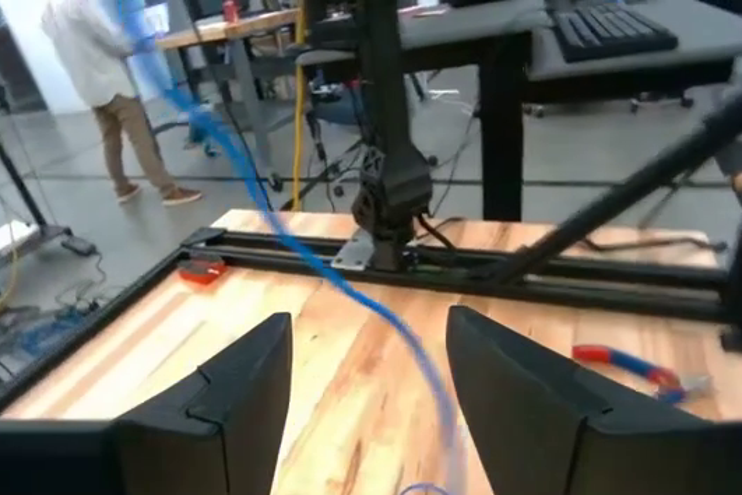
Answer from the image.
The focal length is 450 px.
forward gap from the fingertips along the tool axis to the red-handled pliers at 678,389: 22.1 centimetres
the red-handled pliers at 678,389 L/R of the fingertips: Right
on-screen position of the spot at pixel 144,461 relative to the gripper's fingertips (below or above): Below
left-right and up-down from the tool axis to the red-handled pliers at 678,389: 28.7 centimetres right, 18.0 centimetres down
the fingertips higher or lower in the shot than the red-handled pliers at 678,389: Higher
